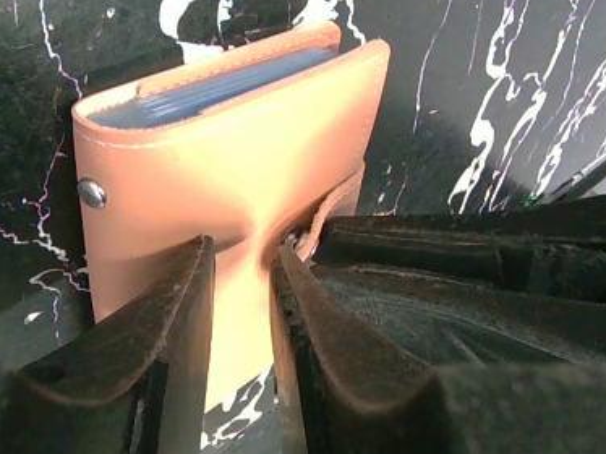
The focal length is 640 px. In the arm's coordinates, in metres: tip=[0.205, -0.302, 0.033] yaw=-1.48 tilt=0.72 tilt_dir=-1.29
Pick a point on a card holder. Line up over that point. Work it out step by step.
Card holder: pixel (248, 153)
Where the gripper would land: (228, 245)
Offset right in the picture ≈ 0.005 m
Offset up in the picture ≈ 0.027 m
Picture right, in the arm's axes = (cos(yaw), sin(yaw)) = (cos(-1.48), sin(-1.48)) = (0.091, -0.996)
Picture up, in the arm's axes = (-sin(yaw), cos(yaw)) = (0.996, 0.091)
Move = offset right × picture right + offset up × picture up = 0.005 × (0.091, -0.996) + 0.027 × (0.996, 0.091) = (0.027, -0.003) m
New position = tip + move = (0.205, -0.302) + (0.027, -0.003) = (0.232, -0.305) m
Length of the move = √(0.027² + (-0.003)²) = 0.027 m
Lined up to begin with (within 0.02 m)? 0.027 ≥ 0.02, so no
